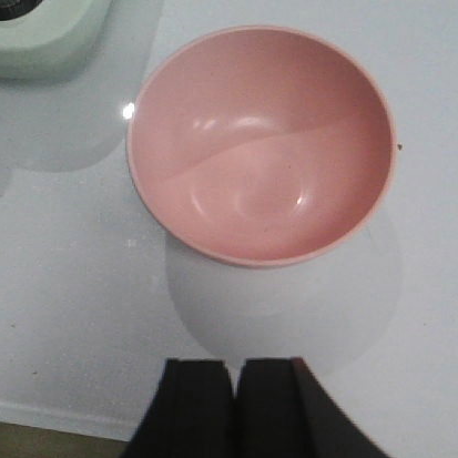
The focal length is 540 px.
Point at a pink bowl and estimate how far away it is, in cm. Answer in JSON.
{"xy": [262, 146], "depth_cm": 32.4}
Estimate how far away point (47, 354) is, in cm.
29.7
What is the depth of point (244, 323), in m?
0.303
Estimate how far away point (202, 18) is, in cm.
36.9
